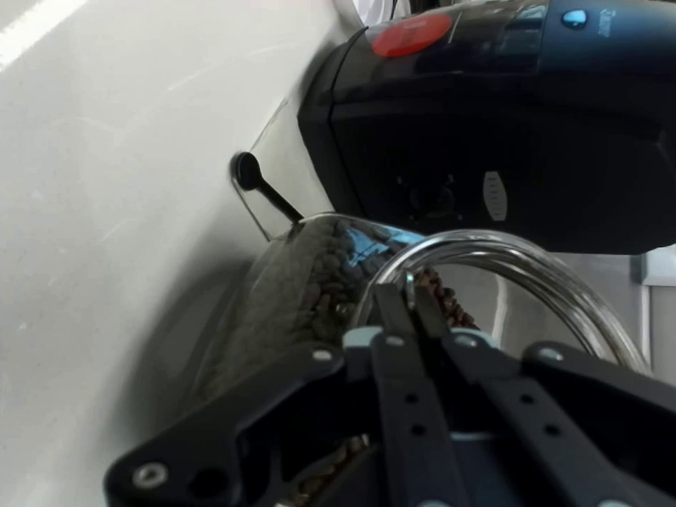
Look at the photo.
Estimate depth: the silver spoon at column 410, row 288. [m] approximately 0.166 metres
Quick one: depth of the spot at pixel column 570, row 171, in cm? approximately 30.1 centimetres
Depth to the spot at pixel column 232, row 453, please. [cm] approximately 8.9 centimetres
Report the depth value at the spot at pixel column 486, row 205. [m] approximately 0.337 metres
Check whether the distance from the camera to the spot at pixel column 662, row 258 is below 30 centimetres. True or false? false
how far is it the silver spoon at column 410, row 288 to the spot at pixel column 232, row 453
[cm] approximately 9.0 centimetres
